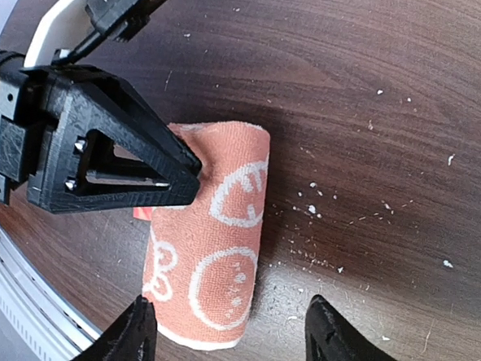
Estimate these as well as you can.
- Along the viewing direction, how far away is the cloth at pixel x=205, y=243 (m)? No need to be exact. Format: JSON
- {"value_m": 0.14}
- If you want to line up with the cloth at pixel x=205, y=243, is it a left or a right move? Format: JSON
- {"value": "left"}
